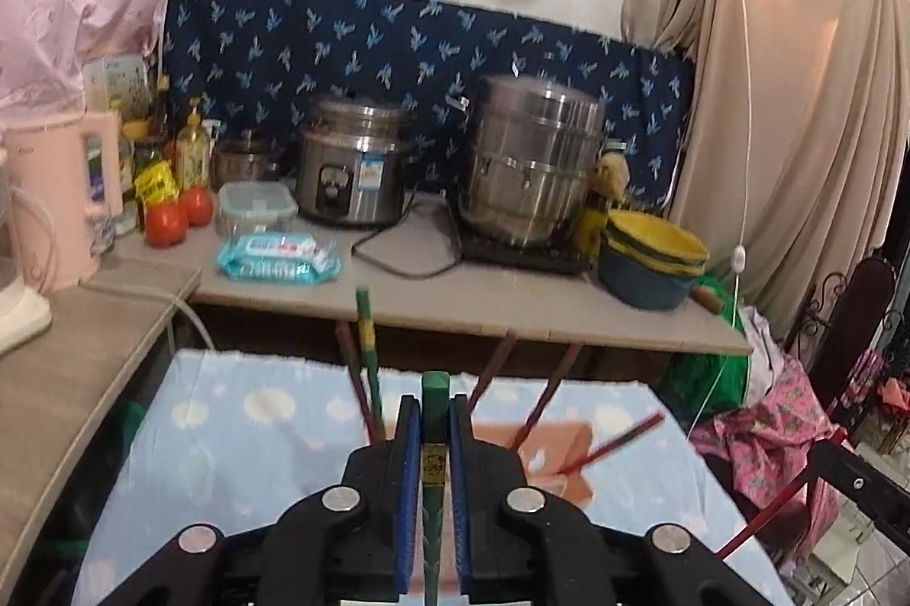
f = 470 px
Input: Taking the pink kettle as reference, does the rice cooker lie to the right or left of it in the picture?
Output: right
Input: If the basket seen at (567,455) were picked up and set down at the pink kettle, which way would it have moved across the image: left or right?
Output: left
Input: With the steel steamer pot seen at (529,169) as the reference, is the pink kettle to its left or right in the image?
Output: left
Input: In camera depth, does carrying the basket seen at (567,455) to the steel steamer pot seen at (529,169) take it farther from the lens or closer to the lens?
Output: farther
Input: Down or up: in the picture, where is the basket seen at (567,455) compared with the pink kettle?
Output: down
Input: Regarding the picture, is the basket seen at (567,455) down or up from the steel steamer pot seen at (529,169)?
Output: down
